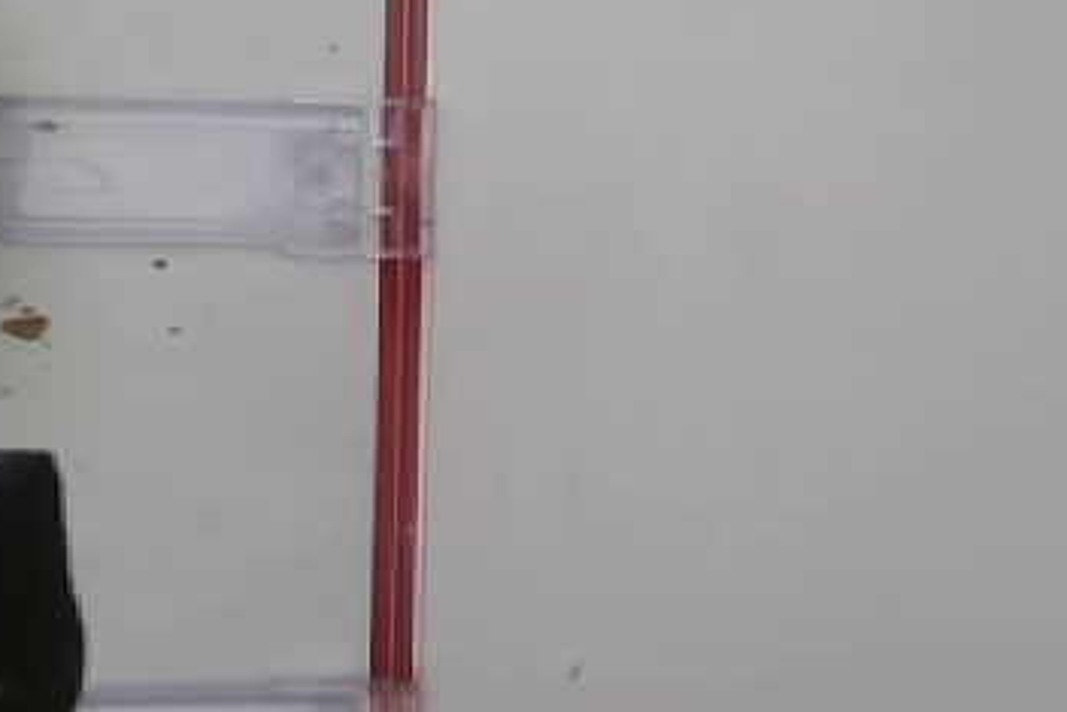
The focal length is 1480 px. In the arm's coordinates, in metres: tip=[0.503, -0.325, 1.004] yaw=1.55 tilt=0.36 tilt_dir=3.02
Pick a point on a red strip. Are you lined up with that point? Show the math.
Red strip: at (392, 571)
Where the gripper would land: (542, 277)
Offset right in the picture ≈ -0.036 m
Offset up in the picture ≈ -0.071 m
Picture right, in the arm's axes = (cos(yaw), sin(yaw)) = (cos(1.55), sin(1.55)) = (0.021, 1.000)
Picture up, in the arm's axes = (-sin(yaw), cos(yaw)) = (-1.000, 0.021)
Move = offset right × picture right + offset up × picture up = -0.036 × (0.021, 1.000) + (-0.071) × (-1.000, 0.021) = (0.070, -0.037) m
Goal = tip + move = (0.503, -0.325) + (0.070, -0.037) = (0.573, -0.362) m
Length of the move = √(0.070² + (-0.037)²) = 0.079 m
Lined up (within 0.02 m)? 0.079 ≥ 0.02, so no
